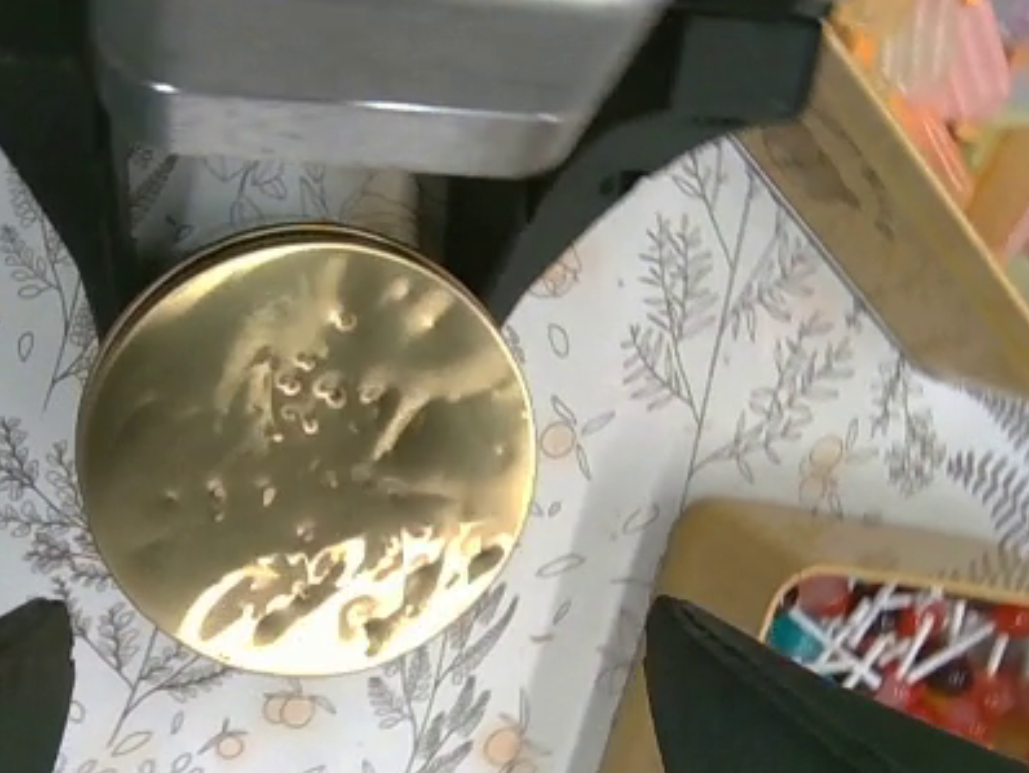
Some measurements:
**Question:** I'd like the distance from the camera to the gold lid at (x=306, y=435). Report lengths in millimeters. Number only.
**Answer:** 179

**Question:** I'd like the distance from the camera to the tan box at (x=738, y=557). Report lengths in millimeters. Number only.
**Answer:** 244

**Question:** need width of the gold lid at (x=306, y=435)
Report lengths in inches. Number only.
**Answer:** 3.2

